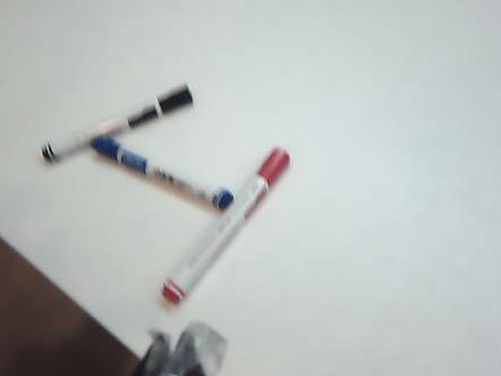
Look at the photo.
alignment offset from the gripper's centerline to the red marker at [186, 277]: 1 in to the left; 8 in down
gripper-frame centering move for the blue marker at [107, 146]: 4 in to the left; 6 in down
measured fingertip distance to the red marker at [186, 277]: 11 in
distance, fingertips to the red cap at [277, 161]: 13 in
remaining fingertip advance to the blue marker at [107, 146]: 13 in
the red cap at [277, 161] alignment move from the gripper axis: 2 in to the right; 6 in down
